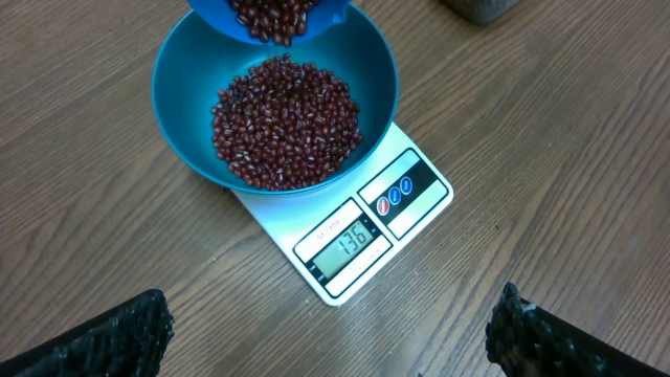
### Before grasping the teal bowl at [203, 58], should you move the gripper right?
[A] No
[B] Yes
A

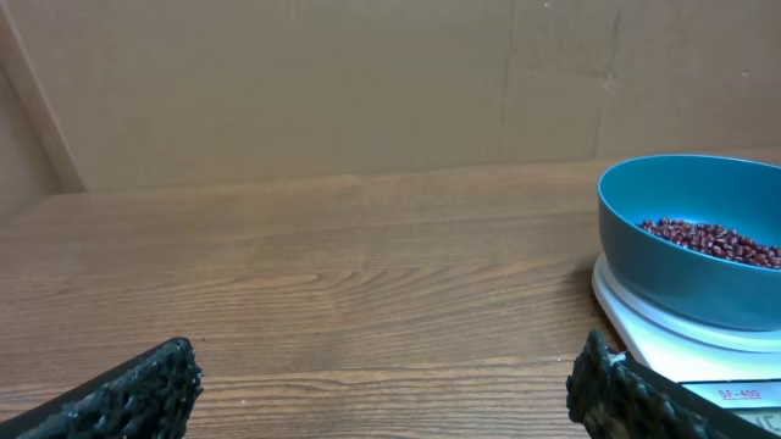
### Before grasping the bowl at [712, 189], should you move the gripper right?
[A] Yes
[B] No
A

